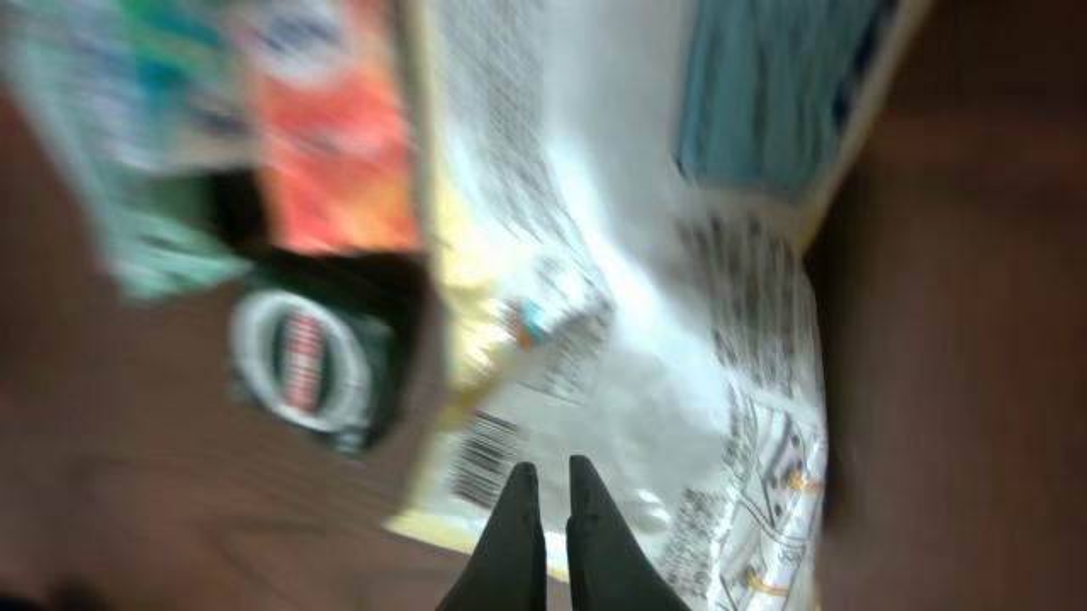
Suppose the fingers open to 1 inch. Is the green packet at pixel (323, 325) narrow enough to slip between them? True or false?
false
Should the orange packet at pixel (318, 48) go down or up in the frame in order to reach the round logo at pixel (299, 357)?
down
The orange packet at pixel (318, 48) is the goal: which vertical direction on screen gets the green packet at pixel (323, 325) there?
up
